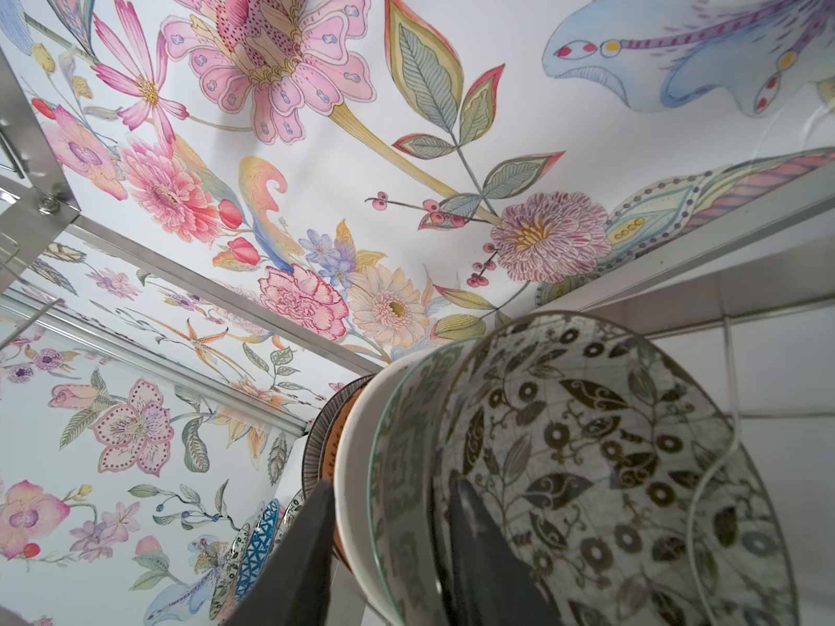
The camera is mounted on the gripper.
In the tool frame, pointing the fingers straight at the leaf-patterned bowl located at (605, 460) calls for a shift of 9 cm to the right and 4 cm down.
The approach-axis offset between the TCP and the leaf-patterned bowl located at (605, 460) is 4 cm.
